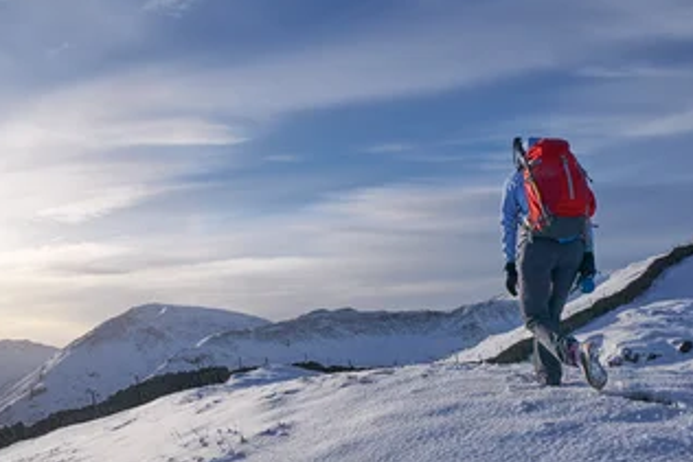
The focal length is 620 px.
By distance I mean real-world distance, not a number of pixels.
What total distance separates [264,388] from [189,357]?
6636cm

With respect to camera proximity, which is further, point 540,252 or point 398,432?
point 540,252

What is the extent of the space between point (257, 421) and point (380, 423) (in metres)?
1.75

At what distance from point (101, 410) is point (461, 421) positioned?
21100mm

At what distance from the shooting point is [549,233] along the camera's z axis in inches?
212

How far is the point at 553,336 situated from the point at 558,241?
815mm

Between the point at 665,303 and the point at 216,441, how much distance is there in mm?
20808

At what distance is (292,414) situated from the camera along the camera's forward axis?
5.87 meters

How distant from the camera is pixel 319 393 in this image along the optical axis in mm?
6900

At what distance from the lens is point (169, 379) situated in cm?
2577

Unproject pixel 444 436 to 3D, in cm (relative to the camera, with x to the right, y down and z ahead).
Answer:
(66, 141, 416)

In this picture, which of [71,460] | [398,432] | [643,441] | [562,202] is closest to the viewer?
[643,441]

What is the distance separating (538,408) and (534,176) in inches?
75.7

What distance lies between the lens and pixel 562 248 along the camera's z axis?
18.4ft

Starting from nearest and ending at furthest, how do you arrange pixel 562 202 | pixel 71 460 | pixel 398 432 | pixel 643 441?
1. pixel 643 441
2. pixel 398 432
3. pixel 562 202
4. pixel 71 460

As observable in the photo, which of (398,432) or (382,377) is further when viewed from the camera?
(382,377)

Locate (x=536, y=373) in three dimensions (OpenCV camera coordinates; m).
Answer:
(1.79, 1.39, 6.00)

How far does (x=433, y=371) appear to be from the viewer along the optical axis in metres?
7.38

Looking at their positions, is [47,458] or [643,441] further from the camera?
[47,458]

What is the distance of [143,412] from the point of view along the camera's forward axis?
9.76 metres

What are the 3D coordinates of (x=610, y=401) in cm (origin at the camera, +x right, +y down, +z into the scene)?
(190, 126, 458)

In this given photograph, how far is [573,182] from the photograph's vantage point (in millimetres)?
5420

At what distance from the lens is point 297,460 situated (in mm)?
4250
